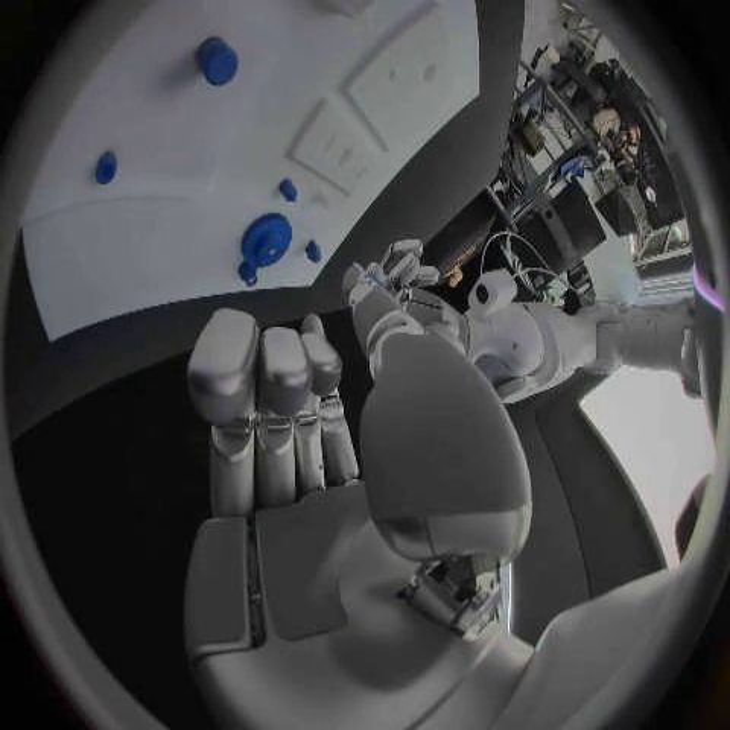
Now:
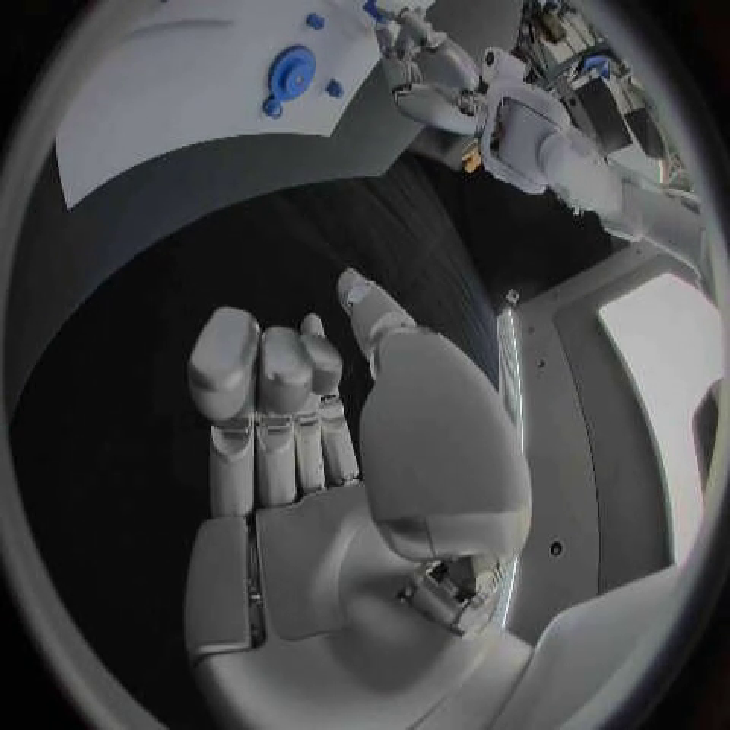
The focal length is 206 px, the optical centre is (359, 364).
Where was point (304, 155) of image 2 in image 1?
[286, 301]
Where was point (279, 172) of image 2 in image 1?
[259, 316]
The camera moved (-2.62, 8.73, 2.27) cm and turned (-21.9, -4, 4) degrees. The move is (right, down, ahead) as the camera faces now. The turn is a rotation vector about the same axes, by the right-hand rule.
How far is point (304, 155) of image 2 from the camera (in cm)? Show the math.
Same point in image 1: (286, 301)
Lens distortion: too large to triangulate
Depth by eye ≈ 29.7 cm
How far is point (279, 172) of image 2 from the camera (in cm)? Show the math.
Same point in image 1: (259, 316)
Lens distortion: too large to triangulate
Depth by eye ≈ 28.7 cm
